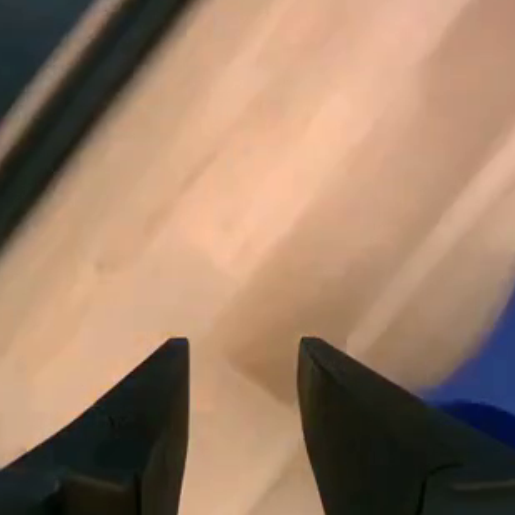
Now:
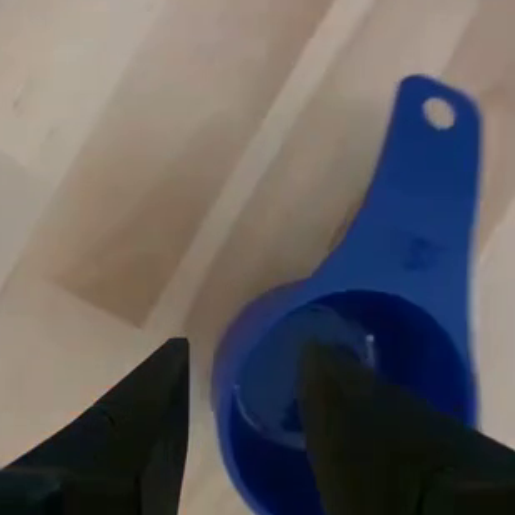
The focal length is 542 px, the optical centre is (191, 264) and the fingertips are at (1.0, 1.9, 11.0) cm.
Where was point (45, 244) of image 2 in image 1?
[225, 328]
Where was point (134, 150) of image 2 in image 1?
[303, 267]
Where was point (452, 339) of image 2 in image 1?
out of view
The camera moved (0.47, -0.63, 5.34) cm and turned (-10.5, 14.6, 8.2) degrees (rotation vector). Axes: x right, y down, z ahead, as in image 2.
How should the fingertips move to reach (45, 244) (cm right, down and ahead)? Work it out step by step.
Same point in image 1: (225, 328)
Lens distortion: small
With the camera's turn undone = (225, 328) rotated by (10.5, -14.6, -8.2) degrees = (88, 233)
Disparity in x = 88 − 45 = 43 px
Pixels from centre = 88 − 191 = -103 px
Depth = (focal length × move right − pixels from centre × move ahead) / disparity = (542 × 0.47 − (-103) × 5.34) / 43 = (254.74 − (-550.02)) / 43 = 804.76 / 43 = 18.7 cm
Right of the camera = (x − centre x) × depth / focal length = (45 − 191) × 18.7 / 542 = -5.0 cm
Down from the camera = (y − centre y) × depth / focal length = (244 − 264) × 18.7 / 542 = -0.7 cm
Offset = (right, down, depth) − fingertips = (-5.0, -0.7, 18.7) − (1.0, 1.9, 11.0) = (-6.0, -2.6, 7.7) cm
Between the fingers? no
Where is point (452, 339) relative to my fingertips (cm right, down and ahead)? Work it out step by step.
Same point in image 1: out of view, so can't triangulate
Estimated depth ≈ 15.4 cm
Right of the camera = (x − centre x) × depth / focal length = (452 − 191) × 15.4 / 542 = 7.4 cm
Down from the camera = (y − centre y) × depth / focal length = (339 − 264) × 15.4 / 542 = 2.1 cm
Offset = (right, down, depth) − fingertips = (7.4, 2.1, 15.4) − (1.0, 1.9, 11.0) = (6.4, 0.2, 4.4) cm
Between the fingers? no
